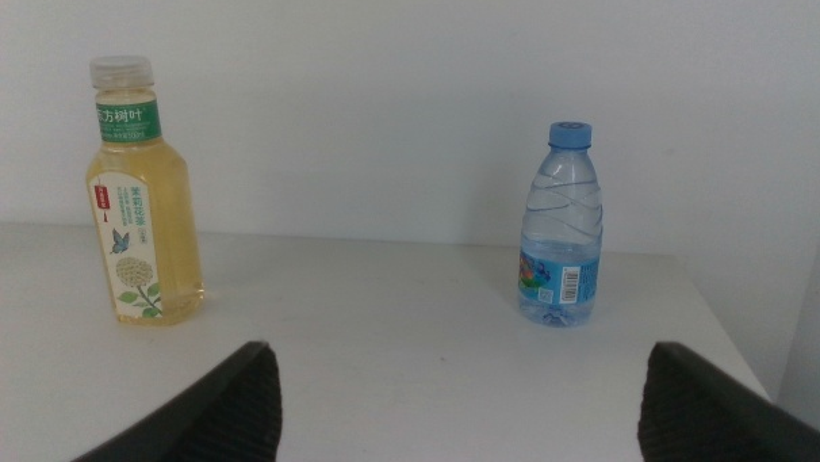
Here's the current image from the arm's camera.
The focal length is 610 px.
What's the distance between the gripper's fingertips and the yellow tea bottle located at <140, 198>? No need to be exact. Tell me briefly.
Close to 396 mm.

